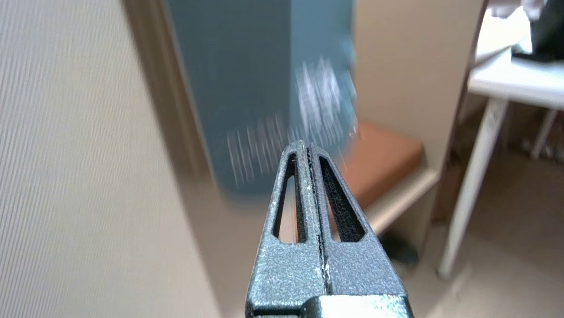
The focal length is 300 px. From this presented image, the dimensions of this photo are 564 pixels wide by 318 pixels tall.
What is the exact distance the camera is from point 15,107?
134mm

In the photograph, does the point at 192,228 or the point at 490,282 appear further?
the point at 490,282

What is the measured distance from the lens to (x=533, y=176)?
4.864 ft

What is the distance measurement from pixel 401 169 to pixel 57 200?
0.810m

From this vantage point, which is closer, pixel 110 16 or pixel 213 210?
pixel 110 16

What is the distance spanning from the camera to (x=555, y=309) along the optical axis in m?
0.967

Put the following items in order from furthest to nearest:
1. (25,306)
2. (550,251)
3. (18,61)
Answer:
1. (550,251)
2. (25,306)
3. (18,61)

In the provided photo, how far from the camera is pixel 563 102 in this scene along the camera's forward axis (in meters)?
0.580

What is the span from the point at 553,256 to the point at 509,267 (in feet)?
0.635

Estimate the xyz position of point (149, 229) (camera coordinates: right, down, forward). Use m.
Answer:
(-0.090, 0.048, 0.204)

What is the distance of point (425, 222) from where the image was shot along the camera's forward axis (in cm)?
98.3

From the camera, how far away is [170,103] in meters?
0.169

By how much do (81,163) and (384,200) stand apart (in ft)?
2.521

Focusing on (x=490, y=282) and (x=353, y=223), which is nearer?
(x=353, y=223)

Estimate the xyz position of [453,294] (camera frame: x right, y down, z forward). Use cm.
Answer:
(57.7, 45.7, 101.3)

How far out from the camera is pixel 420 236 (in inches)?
40.24

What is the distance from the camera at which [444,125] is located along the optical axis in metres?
0.796

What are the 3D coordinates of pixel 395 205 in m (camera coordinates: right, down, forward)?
(0.297, 0.123, 0.799)

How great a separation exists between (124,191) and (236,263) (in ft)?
0.453

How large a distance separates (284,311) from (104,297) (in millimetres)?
181

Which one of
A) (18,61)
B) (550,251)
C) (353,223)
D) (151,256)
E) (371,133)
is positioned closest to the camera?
(353,223)

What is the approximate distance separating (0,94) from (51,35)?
0.111 feet

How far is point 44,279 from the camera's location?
166mm
